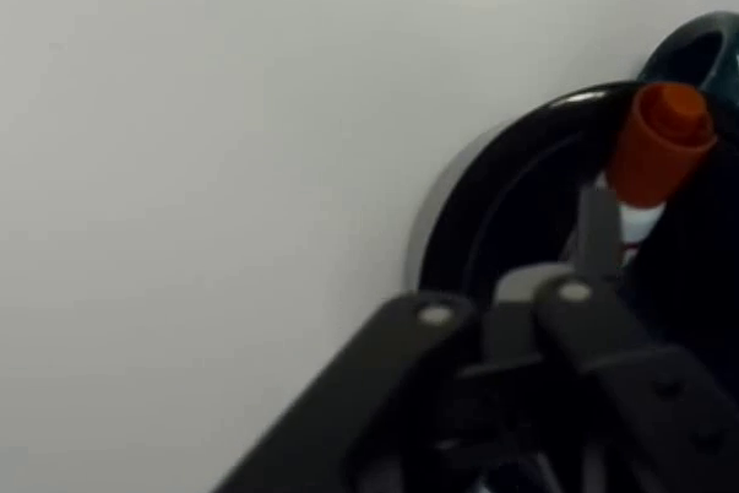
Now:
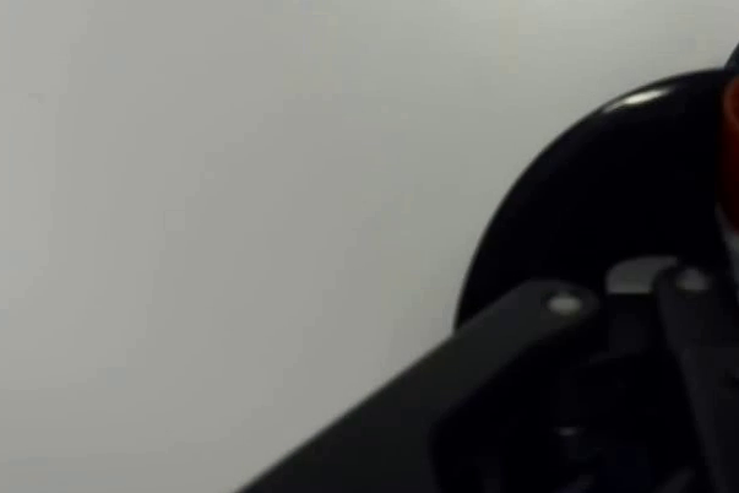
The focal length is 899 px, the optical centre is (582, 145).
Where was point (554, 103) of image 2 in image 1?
[501, 90]
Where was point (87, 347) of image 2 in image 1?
[85, 268]
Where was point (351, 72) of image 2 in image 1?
[328, 50]
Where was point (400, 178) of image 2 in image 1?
[365, 144]
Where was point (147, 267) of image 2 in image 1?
[141, 204]
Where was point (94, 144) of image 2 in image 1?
[100, 94]
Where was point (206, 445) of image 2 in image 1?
[185, 357]
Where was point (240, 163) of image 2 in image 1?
[228, 121]
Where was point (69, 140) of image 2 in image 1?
[77, 89]
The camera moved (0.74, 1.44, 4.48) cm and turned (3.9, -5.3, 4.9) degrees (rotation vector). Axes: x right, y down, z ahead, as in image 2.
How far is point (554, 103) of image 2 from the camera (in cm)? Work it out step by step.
Same point in image 1: (501, 90)
Lens distortion: small
Without the rotation = (501, 90) rotated by (-3.9, 5.3, -4.9) degrees = (583, 155)
Parallax in y = 155 − 103 = 52 px
Pixels from centre = 155 − 145 = 10 px
Depth = (focal length × move down − pixels from centre × move ahead) / parallax = (899 × 1.44 − 10 × 4.48) / 52 = (1294.56 − 44.8) / 52 = 1249.76 / 52 = 24.0 cm
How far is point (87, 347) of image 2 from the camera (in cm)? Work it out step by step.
Same point in image 1: (85, 268)
Lens distortion: small
Without the rotation = (85, 268) rotated by (-3.9, 5.3, -4.9) degrees = (197, 361)
Parallax in x = 197 − 87 = 110 px
Pixels from centre = 197 − 582 = -385 px
Depth = (focal length × move right − pixels from centre × move ahead) / parallax = (899 × 0.74 − (-385) × 4.48) / 110 = (665.26 − (-1724.8)) / 110 = 2390.06 / 110 = 21.7 cm
